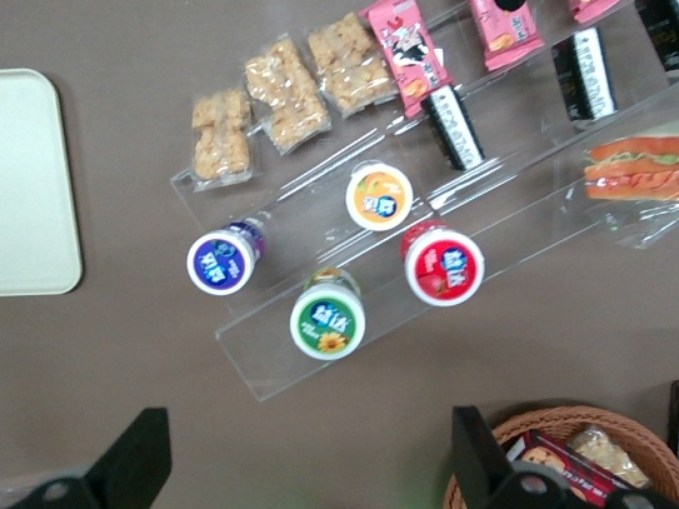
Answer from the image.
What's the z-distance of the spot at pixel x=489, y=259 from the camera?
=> 57 cm
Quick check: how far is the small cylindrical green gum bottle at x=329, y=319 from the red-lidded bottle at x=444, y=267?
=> 9 cm
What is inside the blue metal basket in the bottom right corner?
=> The basket is brown wicker, not blue metal; it holds packaged snacks.
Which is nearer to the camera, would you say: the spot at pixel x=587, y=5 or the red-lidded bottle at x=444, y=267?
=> the red-lidded bottle at x=444, y=267
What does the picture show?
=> A brownish-grey surface seen from above holds clear plastic trays with round white-lidded containers and wrapped snacks, alongside a pale flat tray, a wrapped sandwich, a wicker basket of packaged snacks and dark gripper parts at the bottom edge.
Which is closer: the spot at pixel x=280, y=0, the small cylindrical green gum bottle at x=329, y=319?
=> the small cylindrical green gum bottle at x=329, y=319
